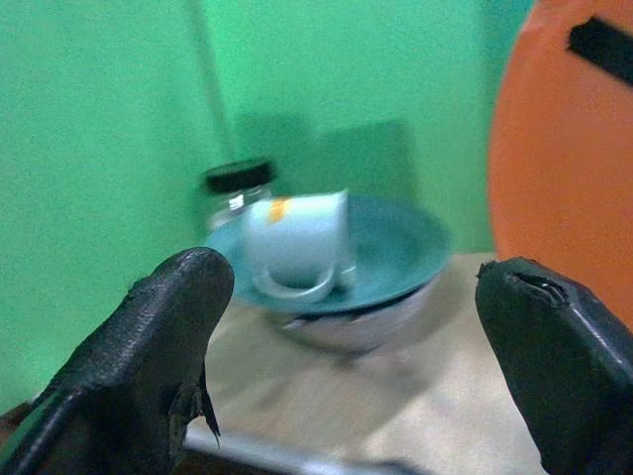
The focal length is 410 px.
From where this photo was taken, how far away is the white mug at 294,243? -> 29.6 cm.
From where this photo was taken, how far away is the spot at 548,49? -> 19.3 cm.
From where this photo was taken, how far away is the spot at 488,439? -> 25.9 cm.
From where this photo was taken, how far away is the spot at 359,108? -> 46.2 cm.
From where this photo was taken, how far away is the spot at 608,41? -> 18.1 cm.
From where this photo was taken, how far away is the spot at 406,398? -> 30.7 cm.
